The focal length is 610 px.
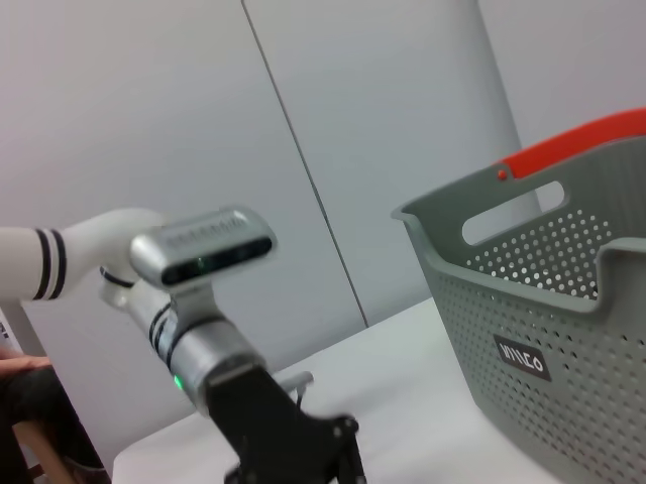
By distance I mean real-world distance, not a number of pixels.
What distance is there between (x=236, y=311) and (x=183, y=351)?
0.376 meters

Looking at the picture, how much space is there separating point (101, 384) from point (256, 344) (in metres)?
0.205

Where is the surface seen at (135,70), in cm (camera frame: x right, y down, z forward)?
(-24.1, -21.6, 76.6)

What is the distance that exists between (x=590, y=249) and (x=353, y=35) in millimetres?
429

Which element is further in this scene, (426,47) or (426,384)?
(426,47)

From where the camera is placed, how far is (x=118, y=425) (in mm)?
807

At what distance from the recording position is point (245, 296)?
2.738 ft

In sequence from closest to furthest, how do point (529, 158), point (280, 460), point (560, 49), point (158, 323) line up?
1. point (280, 460)
2. point (158, 323)
3. point (529, 158)
4. point (560, 49)

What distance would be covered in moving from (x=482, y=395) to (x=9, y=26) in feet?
2.177

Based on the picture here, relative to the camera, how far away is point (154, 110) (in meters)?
0.778

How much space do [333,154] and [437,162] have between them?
156mm

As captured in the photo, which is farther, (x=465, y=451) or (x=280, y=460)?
(x=465, y=451)

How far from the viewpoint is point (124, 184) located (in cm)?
77.9

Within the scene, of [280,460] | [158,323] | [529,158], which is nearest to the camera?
[280,460]

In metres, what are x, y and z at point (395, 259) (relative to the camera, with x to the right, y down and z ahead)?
(0.096, 0.023, 0.886)

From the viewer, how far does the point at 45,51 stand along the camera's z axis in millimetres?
735

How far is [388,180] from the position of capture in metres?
0.870

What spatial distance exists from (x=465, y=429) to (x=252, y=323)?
38.3 centimetres

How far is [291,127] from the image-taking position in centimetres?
82.7

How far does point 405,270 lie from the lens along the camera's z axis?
2.929 feet

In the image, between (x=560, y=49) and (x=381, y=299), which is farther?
(x=381, y=299)

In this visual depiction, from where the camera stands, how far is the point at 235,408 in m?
0.414

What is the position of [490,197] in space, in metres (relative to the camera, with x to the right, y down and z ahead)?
(0.153, -0.045, 0.583)
